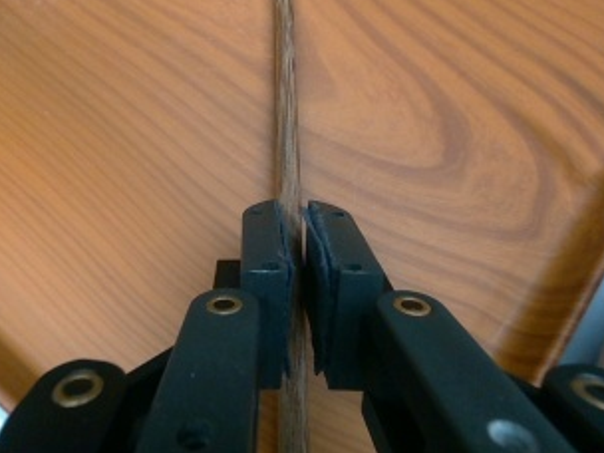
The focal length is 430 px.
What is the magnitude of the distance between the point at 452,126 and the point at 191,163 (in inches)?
3.18

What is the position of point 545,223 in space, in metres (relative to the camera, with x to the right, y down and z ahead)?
(0.071, -0.001, 0.135)

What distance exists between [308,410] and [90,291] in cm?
6.2

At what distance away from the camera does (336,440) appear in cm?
10.2

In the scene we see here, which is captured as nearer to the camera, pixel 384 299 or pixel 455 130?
pixel 384 299

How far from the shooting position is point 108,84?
0.405 ft

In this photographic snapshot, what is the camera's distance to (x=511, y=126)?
14.2 centimetres

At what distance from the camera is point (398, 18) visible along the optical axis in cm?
14.7

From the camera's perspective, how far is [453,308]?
0.12 metres

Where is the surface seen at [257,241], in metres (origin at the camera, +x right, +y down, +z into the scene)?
(-0.009, 0.003, 0.083)

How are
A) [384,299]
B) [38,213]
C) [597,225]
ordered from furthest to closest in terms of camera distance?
1. [597,225]
2. [38,213]
3. [384,299]

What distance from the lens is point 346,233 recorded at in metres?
0.09

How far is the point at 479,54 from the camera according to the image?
14.8 cm

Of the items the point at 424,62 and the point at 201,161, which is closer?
the point at 201,161

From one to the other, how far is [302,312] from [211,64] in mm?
82

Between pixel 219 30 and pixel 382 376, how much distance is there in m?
0.11

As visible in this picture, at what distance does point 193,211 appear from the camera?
117mm

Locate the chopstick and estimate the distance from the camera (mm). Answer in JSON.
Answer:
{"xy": [285, 104], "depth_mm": 130}
